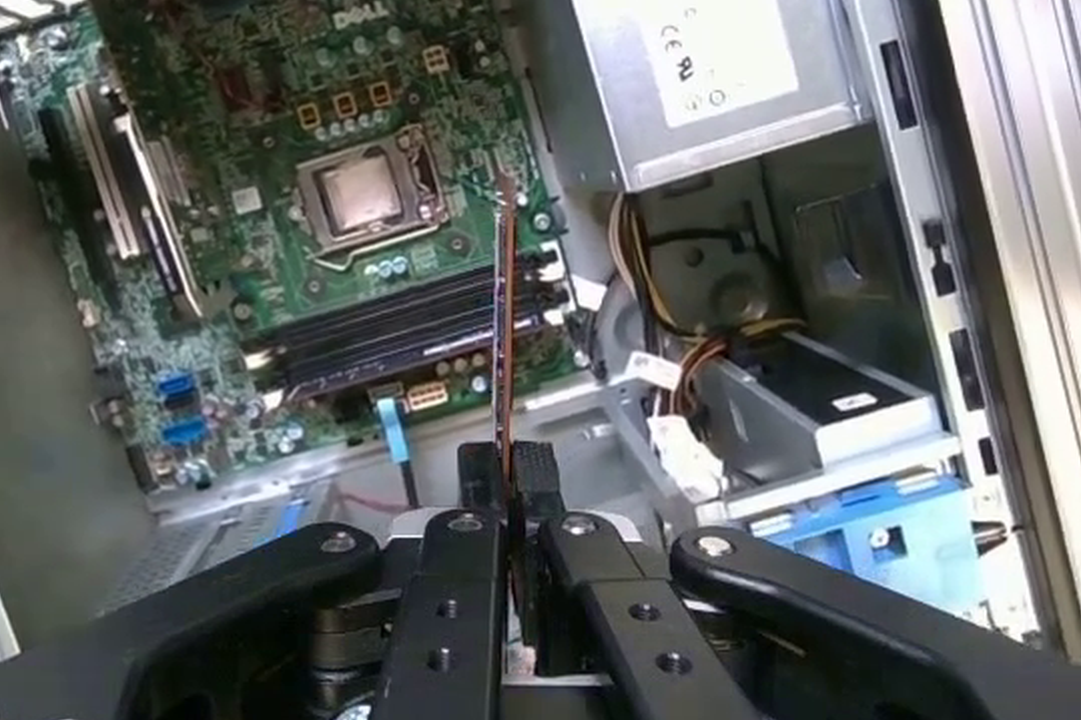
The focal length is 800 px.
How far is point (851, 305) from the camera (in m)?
0.323
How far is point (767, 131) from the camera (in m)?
0.250
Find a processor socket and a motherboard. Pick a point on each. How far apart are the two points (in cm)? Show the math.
Processor socket: pixel (372, 193), depth ≈ 39.1 cm
Motherboard: pixel (269, 169), depth ≈ 39.5 cm
Offset across the image ≈ 5.3 cm
Depth offset = 39.5 - 39.1 = 0.4 cm
Total distance = √(offset across the image² + depth offset²) = √(5.3² + 0.4²) = 5.3 cm
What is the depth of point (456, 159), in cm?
39.3
